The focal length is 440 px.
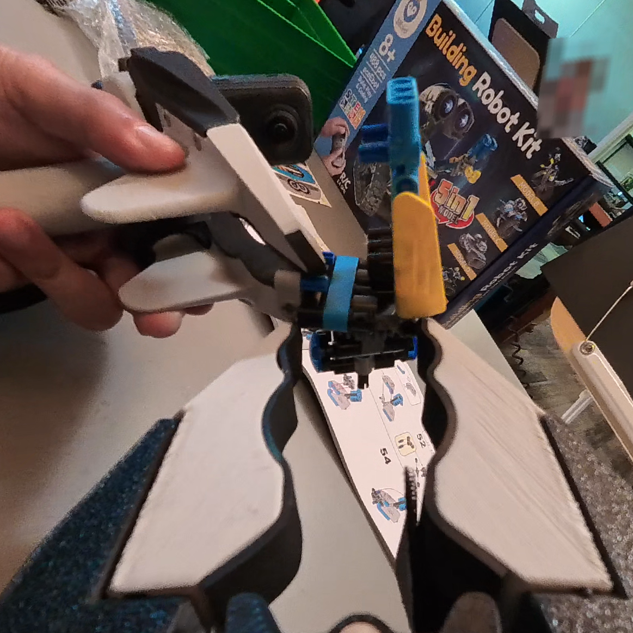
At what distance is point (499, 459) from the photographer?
0.08 meters

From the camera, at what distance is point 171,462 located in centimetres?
8.3

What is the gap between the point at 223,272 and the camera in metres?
0.18

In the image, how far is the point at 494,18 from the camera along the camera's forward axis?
1.96 metres

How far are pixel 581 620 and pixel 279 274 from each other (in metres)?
0.12

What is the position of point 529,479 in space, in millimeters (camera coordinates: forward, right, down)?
(71, 38, 29)

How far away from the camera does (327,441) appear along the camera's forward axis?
30.2 cm

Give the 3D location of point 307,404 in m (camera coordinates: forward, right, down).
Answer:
(0.315, -0.006, 0.066)

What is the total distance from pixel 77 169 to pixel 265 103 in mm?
110

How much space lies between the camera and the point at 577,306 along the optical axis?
389 mm

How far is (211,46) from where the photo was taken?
531mm

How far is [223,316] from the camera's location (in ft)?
1.07

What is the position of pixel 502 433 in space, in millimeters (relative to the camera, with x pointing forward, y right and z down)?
(82, 37, 24)

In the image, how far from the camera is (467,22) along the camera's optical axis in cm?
47.1
